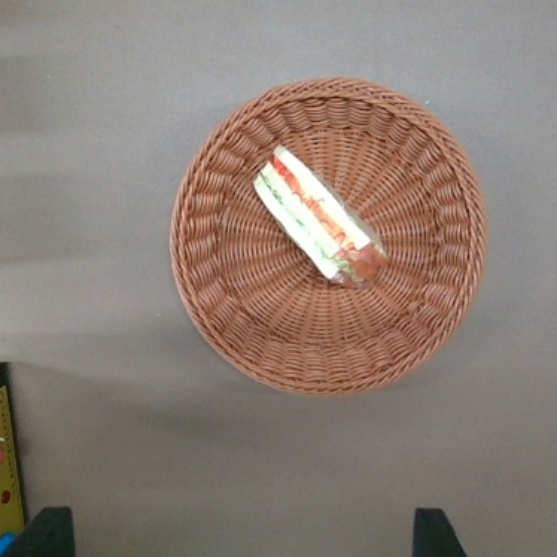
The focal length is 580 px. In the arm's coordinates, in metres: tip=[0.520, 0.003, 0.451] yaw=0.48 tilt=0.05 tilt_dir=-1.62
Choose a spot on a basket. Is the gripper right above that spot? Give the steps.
Basket: at (230, 310)
Spot straight below the gripper: (288, 293)
Offset right in the picture ~ -0.060 m
Offset up in the picture ~ -0.015 m
Picture right, in the arm's axes = (cos(yaw), sin(yaw)) = (cos(0.48), sin(0.48)) = (0.887, 0.462)
Picture up, in the arm's axes = (-sin(yaw), cos(yaw)) = (-0.462, 0.887)
Move = offset right * picture right + offset up * picture up = -0.060 * (0.887, 0.462) + (-0.015) * (-0.462, 0.887) = (-0.046, -0.041) m
New position = tip + move = (0.520, 0.003) + (-0.046, -0.041) = (0.474, -0.038) m
Distance to move = sqrt((-0.046)**2 + (-0.041)**2) = 0.062 m
Lined up (within 0.02 m)? 0.062 >= 0.02, so no
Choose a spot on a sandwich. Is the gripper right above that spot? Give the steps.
Sandwich: at (319, 218)
Spot straight below the gripper: (288, 293)
Offset right in the picture ~ 0.029 m
Offset up in the picture ~ 0.077 m
Picture right, in the arm's axes = (cos(yaw), sin(yaw)) = (cos(0.48), sin(0.48)) = (0.887, 0.462)
Picture up, in the arm's axes = (-sin(yaw), cos(yaw)) = (-0.462, 0.887)
Move = offset right * picture right + offset up * picture up = 0.029 * (0.887, 0.462) + 0.077 * (-0.462, 0.887) = (-0.010, 0.082) m
New position = tip + move = (0.520, 0.003) + (-0.010, 0.082) = (0.510, 0.085) m
Distance to move = sqrt((-0.010)**2 + 0.082**2) = 0.083 m
Lined up (within 0.02 m)? 0.083 >= 0.02, so no
